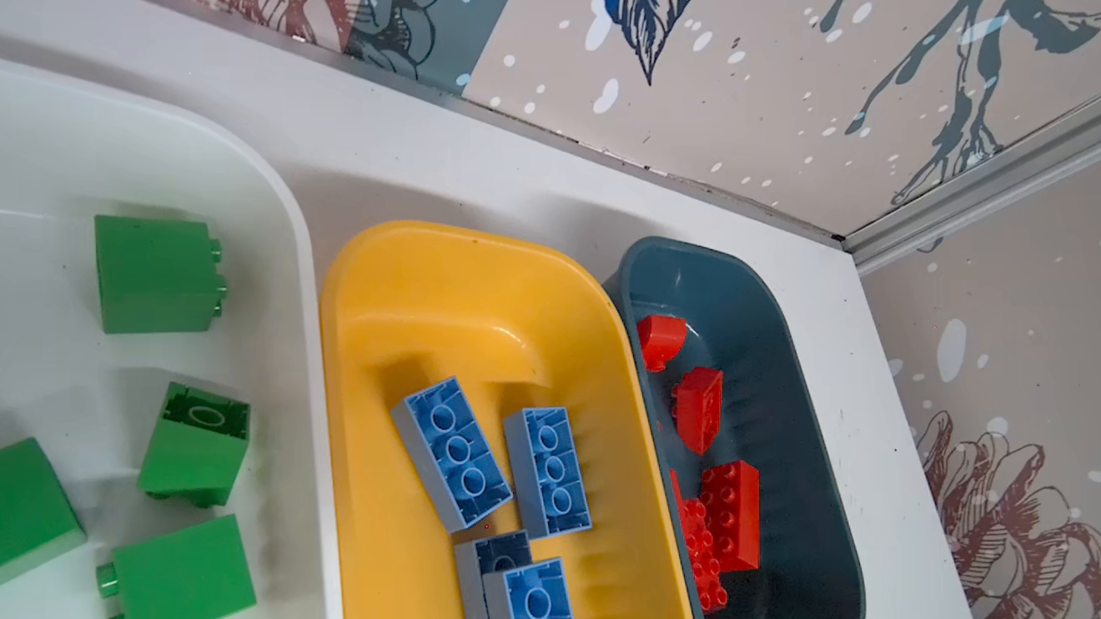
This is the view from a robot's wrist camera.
(1) Excluding the object nearer the right edge of the view, which one remains, the blue brick located at <438, 425> or the green brick located at <159, 283>?
Solution: the green brick
(2) To slide the green brick located at <159, 283> until it touches the blue brick located at <438, 425>, which way, left or right, must the green brick located at <159, 283> be pushed as seen in the image?
Solution: right
